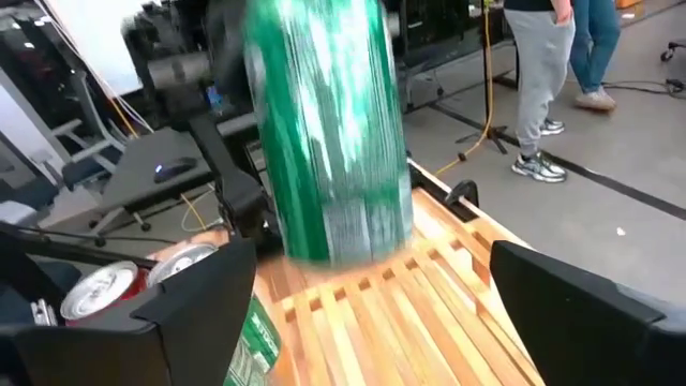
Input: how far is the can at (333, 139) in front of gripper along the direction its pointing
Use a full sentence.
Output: To be level with the can at (333, 139), the gripper must still advance 3.9 cm.
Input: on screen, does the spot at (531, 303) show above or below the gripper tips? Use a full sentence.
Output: The spot at (531, 303) appears below the gripper tips in the image.
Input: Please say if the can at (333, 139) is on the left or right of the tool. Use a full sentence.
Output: To grasp the can at (333, 139), the jaws have to slide left.
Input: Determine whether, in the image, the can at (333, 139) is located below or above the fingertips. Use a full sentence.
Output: In the image, the can at (333, 139) is above the fingertips.
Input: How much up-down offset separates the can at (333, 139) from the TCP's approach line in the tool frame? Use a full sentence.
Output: In the eye-in-hand camera, the up/down gap between the gripper's aim and the can at (333, 139) is 2.7 cm up.
